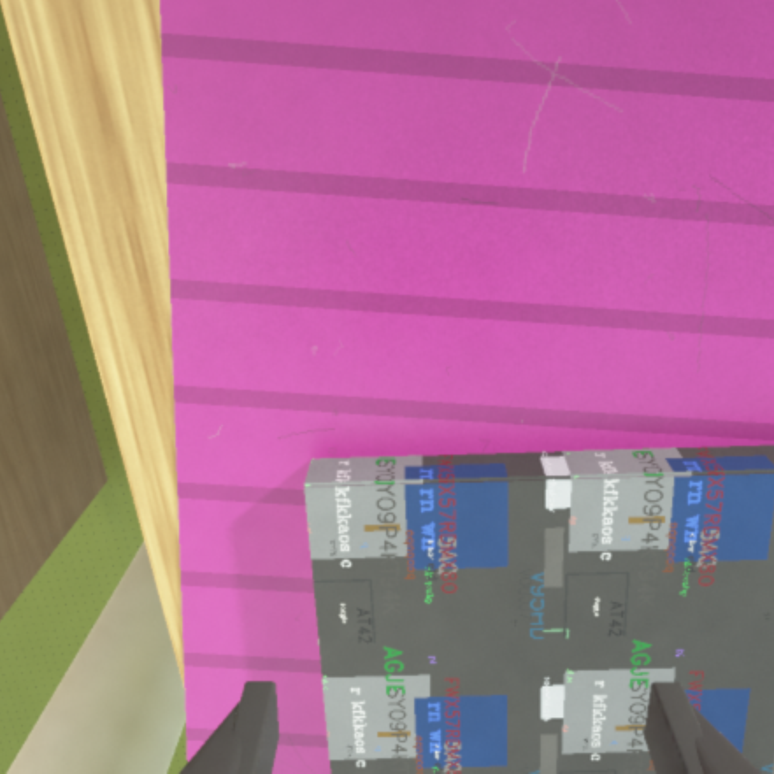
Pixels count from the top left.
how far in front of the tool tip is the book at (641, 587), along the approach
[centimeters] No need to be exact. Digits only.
10
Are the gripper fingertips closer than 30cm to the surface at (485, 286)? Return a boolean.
True
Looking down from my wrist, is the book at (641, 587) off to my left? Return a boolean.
False
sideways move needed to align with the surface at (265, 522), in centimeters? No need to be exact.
left by 6
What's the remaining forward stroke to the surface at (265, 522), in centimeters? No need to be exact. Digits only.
11
